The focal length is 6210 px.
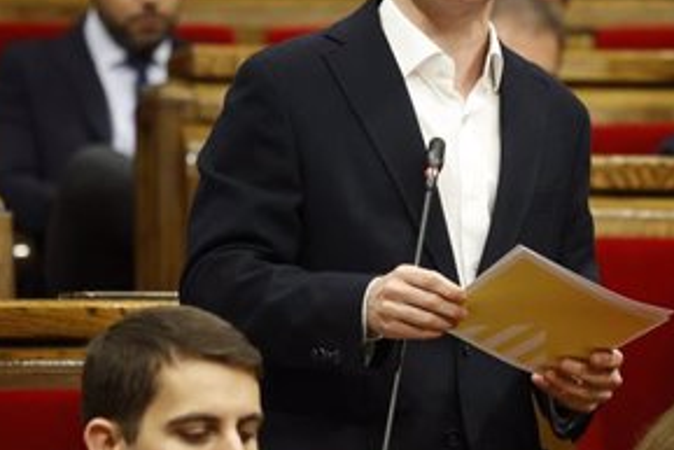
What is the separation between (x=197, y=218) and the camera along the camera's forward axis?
16.5 ft

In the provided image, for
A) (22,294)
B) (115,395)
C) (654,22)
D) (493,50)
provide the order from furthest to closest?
(654,22)
(22,294)
(493,50)
(115,395)

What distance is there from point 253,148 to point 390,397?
229mm

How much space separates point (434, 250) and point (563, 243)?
0.53 ft

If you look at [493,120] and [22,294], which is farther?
[22,294]

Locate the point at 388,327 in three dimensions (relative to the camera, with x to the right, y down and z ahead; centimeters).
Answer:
(4, 8, 464)

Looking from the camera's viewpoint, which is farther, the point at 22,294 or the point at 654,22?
the point at 654,22

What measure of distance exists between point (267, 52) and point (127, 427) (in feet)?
2.78

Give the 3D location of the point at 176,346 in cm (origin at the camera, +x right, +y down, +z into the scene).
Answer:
(-11, 8, 428)

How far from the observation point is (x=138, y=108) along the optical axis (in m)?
7.38

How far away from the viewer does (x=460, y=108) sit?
16.7 ft

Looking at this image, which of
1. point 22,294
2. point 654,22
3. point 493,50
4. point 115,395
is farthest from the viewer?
point 654,22

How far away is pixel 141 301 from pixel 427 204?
74cm

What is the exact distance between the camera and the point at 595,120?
8.16m

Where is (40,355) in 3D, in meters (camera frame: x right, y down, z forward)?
(-0.26, 0.12, 5.54)

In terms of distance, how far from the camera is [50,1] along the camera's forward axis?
9007 millimetres

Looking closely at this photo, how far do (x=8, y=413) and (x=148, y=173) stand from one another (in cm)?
185

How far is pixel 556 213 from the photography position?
5099mm

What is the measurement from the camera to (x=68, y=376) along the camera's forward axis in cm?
552

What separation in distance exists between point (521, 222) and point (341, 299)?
1.08 feet

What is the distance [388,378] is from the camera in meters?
4.98

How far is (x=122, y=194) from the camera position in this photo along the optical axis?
7.51 metres

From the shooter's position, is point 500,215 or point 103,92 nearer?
point 500,215
